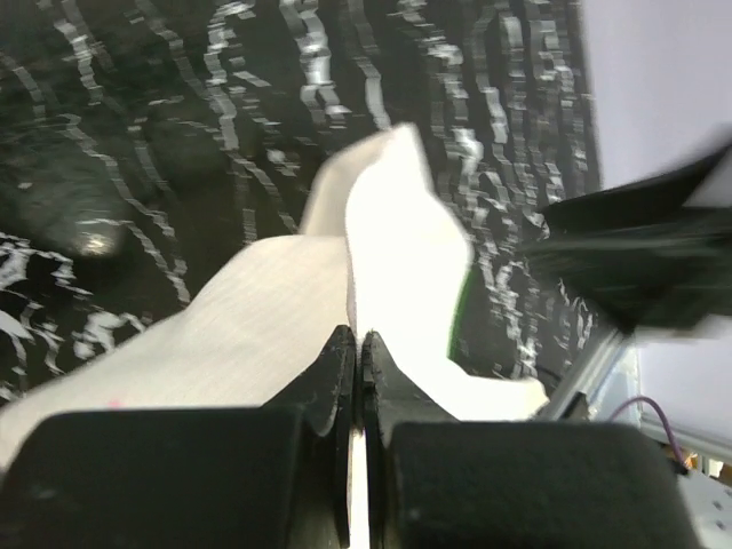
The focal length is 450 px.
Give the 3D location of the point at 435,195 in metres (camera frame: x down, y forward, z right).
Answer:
(-0.070, 0.371, 0.056)

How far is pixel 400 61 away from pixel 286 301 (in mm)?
197

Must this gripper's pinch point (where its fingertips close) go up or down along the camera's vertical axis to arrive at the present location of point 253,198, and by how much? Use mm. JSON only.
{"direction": "up", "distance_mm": 67}

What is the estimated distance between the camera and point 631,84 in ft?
1.82

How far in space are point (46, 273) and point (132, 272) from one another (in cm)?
3.6

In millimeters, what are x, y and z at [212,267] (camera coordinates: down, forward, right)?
(-7, 253, -88)

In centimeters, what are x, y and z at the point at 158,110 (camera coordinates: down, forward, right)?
(-8.5, 22.3, -10.6)

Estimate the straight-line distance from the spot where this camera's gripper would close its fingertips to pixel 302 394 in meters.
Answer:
0.06

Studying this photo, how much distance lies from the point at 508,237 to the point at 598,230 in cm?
17.7

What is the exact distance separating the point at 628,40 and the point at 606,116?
0.284 ft

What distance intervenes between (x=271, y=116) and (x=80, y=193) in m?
0.11

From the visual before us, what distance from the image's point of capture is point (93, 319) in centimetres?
21.6

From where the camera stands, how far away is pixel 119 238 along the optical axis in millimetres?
219

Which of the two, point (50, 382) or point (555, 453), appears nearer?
point (555, 453)

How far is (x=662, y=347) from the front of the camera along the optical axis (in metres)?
0.75

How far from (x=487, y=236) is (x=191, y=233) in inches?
11.15

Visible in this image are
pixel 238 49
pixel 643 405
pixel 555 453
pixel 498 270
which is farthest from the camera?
pixel 643 405

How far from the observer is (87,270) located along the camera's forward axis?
21.2cm

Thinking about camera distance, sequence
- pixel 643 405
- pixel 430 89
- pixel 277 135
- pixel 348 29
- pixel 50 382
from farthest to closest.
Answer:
1. pixel 643 405
2. pixel 430 89
3. pixel 348 29
4. pixel 277 135
5. pixel 50 382

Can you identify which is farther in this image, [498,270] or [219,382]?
[498,270]

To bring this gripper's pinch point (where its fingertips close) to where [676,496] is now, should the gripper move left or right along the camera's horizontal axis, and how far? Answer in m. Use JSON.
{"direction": "right", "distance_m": 0.024}

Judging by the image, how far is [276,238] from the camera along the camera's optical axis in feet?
0.91

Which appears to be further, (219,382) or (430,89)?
(430,89)

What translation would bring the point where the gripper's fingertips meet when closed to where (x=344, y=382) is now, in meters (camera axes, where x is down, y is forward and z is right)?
(0.003, -0.055, -0.003)

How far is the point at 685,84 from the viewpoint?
51.9cm

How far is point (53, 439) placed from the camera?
3.3 centimetres

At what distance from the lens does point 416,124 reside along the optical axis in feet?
1.14
